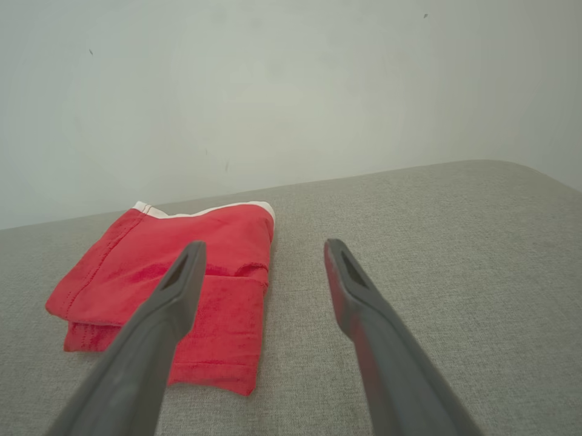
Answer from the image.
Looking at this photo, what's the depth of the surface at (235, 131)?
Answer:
57.9 cm.
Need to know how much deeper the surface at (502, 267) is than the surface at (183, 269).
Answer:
About 14.6 cm.
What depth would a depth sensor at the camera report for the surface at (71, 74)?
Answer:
53.1 cm or so.
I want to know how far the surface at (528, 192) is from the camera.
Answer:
Its depth is about 34.6 cm.
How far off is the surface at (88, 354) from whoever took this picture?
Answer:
About 20.7 cm.
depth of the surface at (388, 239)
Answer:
About 28.6 cm.
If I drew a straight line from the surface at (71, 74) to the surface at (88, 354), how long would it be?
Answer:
Just about 55.1 cm.
